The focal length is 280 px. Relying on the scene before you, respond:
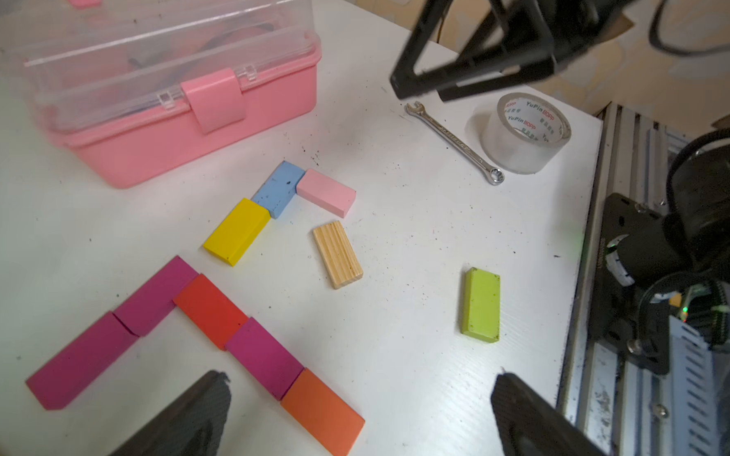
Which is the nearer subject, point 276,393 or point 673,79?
point 276,393

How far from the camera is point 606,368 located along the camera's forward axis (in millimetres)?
257

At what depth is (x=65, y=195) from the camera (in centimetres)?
27.1

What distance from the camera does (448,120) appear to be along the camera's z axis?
1.280ft

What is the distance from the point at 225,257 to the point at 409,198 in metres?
0.200

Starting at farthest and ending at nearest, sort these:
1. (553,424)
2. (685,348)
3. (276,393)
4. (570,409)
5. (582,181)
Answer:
(582,181)
(685,348)
(570,409)
(276,393)
(553,424)

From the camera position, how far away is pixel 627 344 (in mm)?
259

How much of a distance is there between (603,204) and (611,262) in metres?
0.098

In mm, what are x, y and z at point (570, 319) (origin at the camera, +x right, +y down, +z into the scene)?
(205, 86, 277)

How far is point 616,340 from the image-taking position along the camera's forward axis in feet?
0.862

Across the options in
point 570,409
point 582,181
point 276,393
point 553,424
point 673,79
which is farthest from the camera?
point 673,79

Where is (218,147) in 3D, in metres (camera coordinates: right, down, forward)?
(-0.168, -0.086, 0.314)

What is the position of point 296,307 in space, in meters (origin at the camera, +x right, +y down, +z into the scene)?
(-0.062, 0.068, 0.249)

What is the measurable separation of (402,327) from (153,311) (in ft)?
0.686

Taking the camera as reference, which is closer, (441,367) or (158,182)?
(441,367)

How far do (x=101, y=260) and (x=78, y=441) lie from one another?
0.433 feet

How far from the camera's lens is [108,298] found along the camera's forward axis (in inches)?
9.19

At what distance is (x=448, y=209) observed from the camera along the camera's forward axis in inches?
12.61

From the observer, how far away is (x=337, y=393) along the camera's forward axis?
0.729ft

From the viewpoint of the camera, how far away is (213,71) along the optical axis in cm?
25.3

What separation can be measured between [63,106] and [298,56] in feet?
0.648

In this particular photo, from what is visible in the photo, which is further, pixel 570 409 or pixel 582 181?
pixel 582 181

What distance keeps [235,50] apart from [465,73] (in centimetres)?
20.9
